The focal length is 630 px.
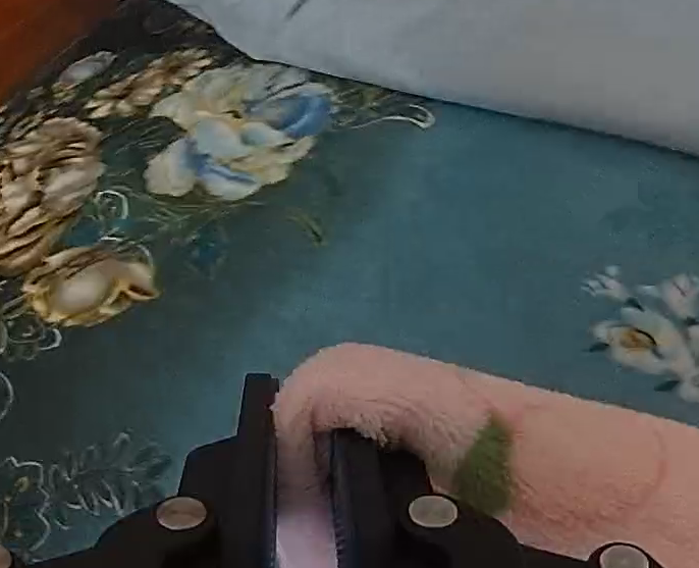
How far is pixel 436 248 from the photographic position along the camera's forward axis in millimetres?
457

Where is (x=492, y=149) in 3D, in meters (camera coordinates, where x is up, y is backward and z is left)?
(0.111, -0.509, -0.122)

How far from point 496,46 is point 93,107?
43.6 centimetres

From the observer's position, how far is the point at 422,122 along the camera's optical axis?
54.1cm

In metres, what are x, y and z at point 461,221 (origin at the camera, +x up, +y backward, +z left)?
(0.046, -0.468, -0.085)

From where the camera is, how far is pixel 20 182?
1.892 ft

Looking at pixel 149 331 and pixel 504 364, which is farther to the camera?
pixel 149 331

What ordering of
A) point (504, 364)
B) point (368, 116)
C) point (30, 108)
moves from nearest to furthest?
1. point (504, 364)
2. point (368, 116)
3. point (30, 108)

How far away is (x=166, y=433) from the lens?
0.391m

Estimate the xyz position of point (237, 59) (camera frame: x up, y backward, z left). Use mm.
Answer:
(246, -649, 121)

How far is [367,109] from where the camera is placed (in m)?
0.565

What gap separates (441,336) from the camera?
0.412m

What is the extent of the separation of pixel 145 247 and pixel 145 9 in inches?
17.50

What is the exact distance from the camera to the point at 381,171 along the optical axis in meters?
0.513

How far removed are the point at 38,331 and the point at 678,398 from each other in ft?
1.551

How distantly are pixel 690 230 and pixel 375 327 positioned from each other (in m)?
0.253

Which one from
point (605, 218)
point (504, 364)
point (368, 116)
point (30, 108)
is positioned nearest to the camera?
point (504, 364)

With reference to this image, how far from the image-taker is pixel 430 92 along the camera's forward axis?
0.551 metres

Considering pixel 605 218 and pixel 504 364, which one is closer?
pixel 504 364

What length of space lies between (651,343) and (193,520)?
38.1 centimetres

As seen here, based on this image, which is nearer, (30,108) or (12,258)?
(12,258)

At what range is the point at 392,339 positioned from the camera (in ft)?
1.363

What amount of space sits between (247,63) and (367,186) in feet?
0.796
